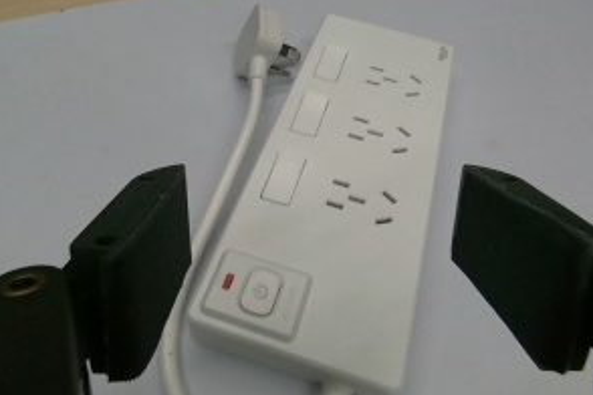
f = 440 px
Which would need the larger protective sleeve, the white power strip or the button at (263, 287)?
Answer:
the white power strip
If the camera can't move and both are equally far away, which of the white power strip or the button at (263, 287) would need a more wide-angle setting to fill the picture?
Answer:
the white power strip
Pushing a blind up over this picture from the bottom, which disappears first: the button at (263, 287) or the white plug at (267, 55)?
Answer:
the button
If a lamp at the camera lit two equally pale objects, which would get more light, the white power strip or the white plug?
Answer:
the white power strip
